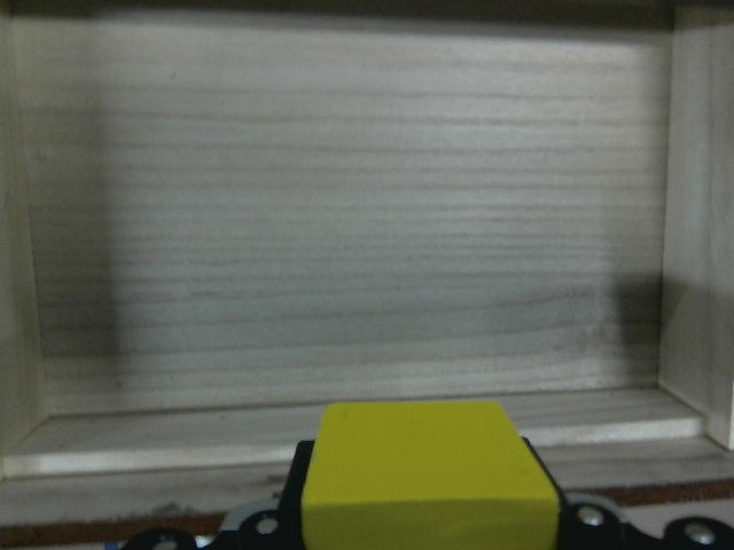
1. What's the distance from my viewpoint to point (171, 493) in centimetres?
The depth is 16.5 cm.
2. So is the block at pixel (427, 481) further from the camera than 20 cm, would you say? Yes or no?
no
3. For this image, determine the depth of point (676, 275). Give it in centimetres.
The camera is 22.5 cm from point (676, 275).
